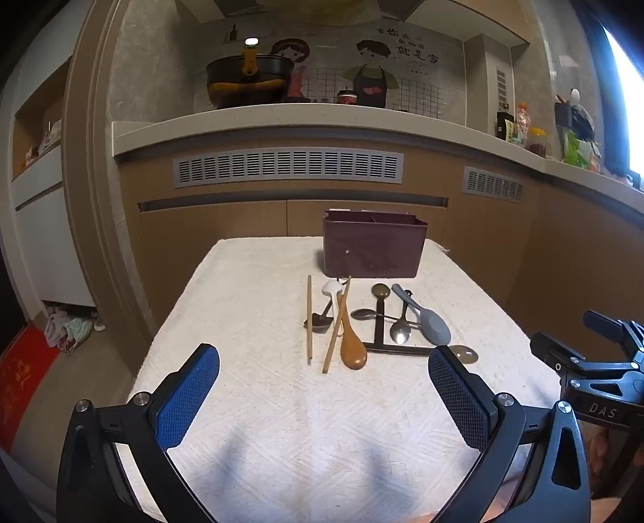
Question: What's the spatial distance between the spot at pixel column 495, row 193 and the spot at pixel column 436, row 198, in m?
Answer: 0.224 metres

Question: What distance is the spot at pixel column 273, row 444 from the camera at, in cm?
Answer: 17.8 centimetres

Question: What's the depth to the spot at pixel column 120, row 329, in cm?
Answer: 58.7 centimetres

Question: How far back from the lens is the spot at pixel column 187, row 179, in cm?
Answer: 53.8 centimetres

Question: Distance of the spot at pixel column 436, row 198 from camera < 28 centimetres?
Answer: no

